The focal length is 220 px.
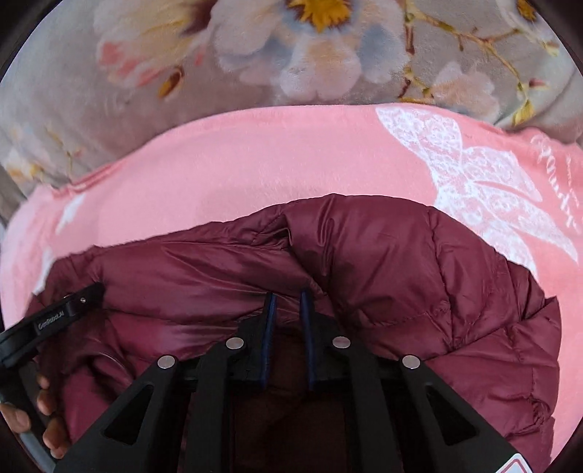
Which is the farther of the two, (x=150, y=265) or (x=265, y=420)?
(x=150, y=265)

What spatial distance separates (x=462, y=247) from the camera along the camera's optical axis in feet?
0.31

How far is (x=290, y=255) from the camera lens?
113mm

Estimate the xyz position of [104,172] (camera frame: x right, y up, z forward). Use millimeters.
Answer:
(-339, 129, 286)

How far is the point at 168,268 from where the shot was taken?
114 mm

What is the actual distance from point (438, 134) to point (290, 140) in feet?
0.56

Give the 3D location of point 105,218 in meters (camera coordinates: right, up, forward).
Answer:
(-0.228, 0.031, 0.204)

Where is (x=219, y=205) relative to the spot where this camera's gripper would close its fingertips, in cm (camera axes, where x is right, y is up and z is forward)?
(-5.7, 6.6, 3.6)

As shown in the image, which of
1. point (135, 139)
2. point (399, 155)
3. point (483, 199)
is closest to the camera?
point (483, 199)

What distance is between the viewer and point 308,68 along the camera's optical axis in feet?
0.67

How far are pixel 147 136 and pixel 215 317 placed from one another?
0.31 m

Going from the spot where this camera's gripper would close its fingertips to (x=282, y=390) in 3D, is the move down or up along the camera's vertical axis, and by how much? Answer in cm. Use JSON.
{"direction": "down", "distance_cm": 2.6}

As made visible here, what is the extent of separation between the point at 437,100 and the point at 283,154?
241 millimetres

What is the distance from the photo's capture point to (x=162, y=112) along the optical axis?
23.2cm

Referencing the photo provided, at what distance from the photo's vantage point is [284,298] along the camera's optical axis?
0.362 ft

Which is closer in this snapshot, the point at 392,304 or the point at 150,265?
the point at 392,304

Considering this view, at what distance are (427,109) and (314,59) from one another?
0.15 metres

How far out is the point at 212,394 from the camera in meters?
0.05

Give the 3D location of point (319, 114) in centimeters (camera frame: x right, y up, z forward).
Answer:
(3.1, 15.2, 23.2)

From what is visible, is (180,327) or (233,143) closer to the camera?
(180,327)

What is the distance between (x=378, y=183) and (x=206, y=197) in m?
0.14

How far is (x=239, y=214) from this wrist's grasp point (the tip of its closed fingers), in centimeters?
7.4

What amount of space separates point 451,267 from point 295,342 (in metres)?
0.08

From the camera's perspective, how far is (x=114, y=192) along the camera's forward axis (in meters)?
0.23

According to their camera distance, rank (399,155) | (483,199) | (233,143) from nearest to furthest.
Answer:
(483,199) < (399,155) < (233,143)

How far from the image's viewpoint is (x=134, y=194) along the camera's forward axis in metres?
0.21

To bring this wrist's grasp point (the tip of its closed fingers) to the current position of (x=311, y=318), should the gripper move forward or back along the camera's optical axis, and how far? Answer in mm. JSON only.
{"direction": "back", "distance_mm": 38}
